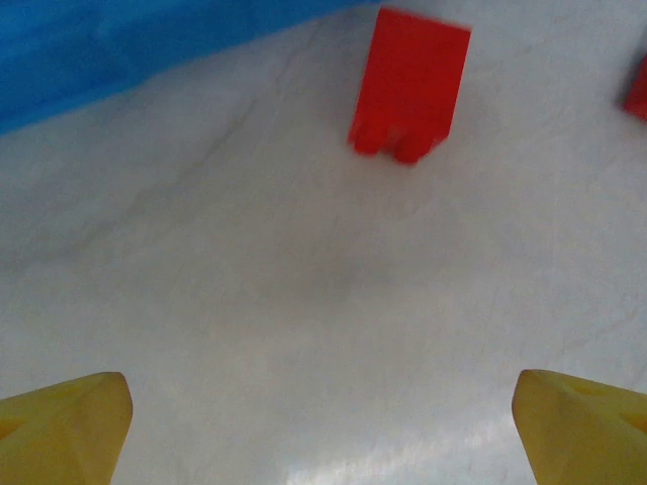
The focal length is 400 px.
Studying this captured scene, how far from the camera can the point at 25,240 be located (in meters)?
0.157

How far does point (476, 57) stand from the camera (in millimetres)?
162

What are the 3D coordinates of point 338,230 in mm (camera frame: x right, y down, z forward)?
(8, -5, 160)

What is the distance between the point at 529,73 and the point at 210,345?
171 millimetres

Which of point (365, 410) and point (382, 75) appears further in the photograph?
point (365, 410)

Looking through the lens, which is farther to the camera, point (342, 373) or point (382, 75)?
point (342, 373)

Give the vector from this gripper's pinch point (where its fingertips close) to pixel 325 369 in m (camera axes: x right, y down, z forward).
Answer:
(0.002, 0.015, 0.067)

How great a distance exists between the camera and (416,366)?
0.160 meters

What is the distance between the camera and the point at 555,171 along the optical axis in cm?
16.3

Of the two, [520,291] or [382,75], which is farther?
[520,291]

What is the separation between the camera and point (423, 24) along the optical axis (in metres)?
0.130

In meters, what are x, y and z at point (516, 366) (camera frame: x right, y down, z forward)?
(0.081, 0.050, 0.162)

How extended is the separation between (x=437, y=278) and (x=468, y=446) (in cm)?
7.0

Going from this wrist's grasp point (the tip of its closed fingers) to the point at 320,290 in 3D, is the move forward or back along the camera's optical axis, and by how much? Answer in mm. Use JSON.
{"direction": "forward", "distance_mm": 67}

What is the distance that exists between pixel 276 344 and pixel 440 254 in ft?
0.247

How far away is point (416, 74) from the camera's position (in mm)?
130

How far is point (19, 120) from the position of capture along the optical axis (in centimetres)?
13.4

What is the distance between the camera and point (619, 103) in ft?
0.537

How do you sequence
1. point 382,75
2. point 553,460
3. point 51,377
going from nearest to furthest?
point 553,460 → point 382,75 → point 51,377

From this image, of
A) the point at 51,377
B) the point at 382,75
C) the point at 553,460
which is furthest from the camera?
the point at 51,377

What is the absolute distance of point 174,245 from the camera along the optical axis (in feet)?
0.519

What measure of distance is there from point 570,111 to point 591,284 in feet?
0.237

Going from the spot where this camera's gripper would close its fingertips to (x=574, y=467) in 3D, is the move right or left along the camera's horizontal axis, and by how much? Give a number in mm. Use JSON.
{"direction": "right", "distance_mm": 47}

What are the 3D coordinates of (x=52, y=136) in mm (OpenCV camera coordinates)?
(-106, -43, 157)

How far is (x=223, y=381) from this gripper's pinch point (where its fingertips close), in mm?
78

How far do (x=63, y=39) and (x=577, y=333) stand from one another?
8.12 inches

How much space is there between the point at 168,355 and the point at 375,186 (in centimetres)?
10.7
